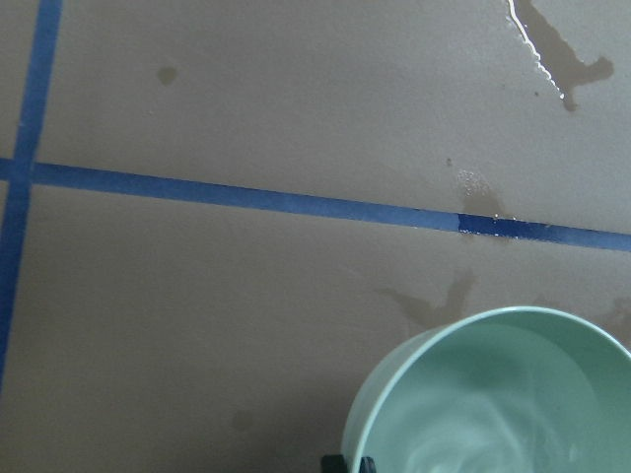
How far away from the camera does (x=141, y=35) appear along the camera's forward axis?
21.3 cm

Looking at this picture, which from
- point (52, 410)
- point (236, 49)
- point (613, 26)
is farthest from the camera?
point (613, 26)

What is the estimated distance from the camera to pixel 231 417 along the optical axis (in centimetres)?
20.8

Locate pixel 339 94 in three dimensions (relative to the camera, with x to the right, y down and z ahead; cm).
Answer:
(1.2, -7.4, 23.3)

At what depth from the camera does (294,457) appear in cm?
21.2

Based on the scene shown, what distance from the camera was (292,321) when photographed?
0.715 ft

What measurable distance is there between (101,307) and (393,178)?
0.151 metres

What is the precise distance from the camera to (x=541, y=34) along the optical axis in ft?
0.860

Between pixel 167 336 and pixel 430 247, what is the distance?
135 millimetres

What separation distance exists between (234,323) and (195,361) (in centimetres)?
2.3

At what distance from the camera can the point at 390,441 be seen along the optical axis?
0.193 meters

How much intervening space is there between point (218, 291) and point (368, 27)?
0.155 meters

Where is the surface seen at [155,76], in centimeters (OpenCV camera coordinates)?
(-7.5, -7.6, 21.3)

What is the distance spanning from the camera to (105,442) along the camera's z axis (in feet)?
0.640

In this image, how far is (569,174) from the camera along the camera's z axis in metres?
0.258

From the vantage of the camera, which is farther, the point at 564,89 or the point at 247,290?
the point at 564,89

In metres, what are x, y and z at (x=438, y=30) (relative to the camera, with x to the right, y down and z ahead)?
(0.066, -0.113, 0.248)

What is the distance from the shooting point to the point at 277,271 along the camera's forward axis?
0.219 meters

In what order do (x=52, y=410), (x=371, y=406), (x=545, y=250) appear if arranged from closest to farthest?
1. (x=371, y=406)
2. (x=52, y=410)
3. (x=545, y=250)

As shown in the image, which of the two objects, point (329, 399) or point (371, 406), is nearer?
point (371, 406)

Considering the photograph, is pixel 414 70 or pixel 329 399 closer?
pixel 329 399

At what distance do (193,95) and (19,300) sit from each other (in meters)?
0.118

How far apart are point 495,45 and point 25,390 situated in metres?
0.287
